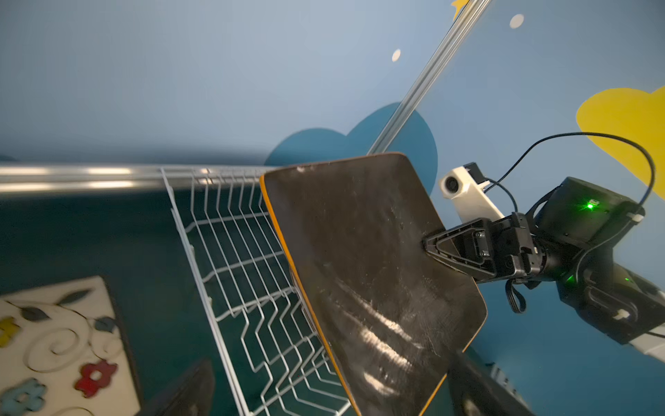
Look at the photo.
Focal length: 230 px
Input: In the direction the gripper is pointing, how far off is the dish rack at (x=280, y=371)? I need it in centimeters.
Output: Roughly 19.8 cm.
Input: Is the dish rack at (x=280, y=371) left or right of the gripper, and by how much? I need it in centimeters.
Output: Close to 7.8 cm left.
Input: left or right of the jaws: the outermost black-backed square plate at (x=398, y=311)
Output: Right, judging by the image.
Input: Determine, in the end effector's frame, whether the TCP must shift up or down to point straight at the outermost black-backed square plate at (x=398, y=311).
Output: Move down.
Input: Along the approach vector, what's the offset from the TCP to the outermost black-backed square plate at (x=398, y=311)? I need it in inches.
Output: Close to 3.7 in.
